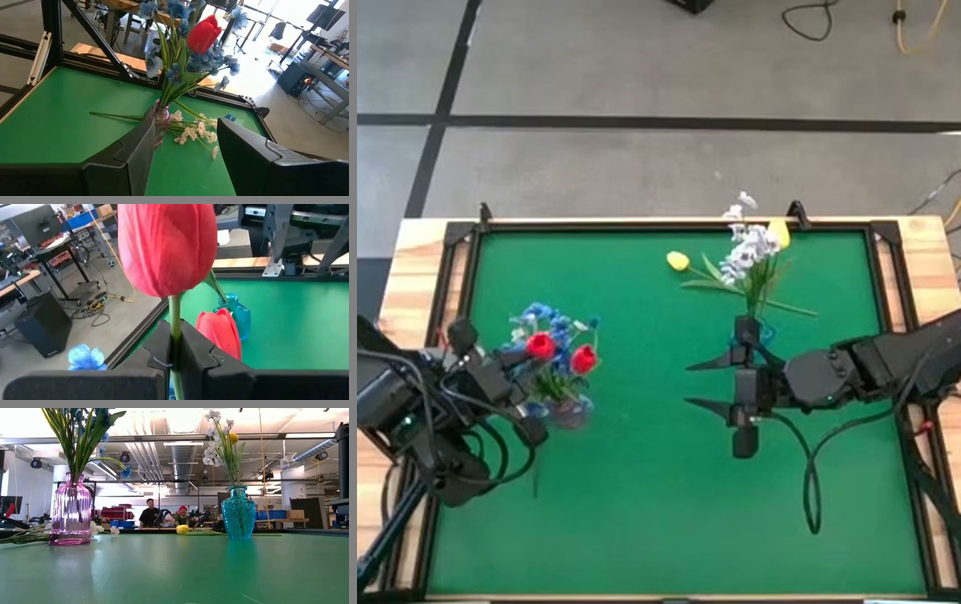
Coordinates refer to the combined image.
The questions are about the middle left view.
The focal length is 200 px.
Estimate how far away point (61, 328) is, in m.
2.48
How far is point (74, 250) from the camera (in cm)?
345.8
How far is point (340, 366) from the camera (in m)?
0.39
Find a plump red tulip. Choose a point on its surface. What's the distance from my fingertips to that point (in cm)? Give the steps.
Where the fingertips would meet: at (172, 329), depth ≈ 11.0 cm
Plump red tulip: at (167, 234), depth ≈ 7.5 cm
Ahead = object depth - fingertip depth = 7.5 - 11.0 = -3.5 cm
Right of the fingertips ≈ -0.5 cm
Down from the fingertips ≈ -4.2 cm
Distance = √(ahead² + right² + down²) = √((-3.5)² + (-0.5)² + (-4.2)²) = 5.5 cm
